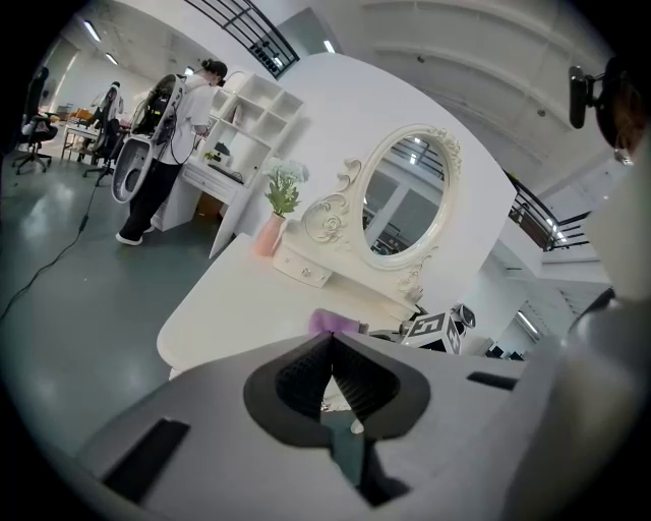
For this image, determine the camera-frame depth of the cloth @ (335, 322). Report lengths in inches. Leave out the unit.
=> 11
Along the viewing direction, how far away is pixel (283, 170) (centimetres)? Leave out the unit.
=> 32
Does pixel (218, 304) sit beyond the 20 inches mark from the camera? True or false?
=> false
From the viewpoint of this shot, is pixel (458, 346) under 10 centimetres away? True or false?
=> false
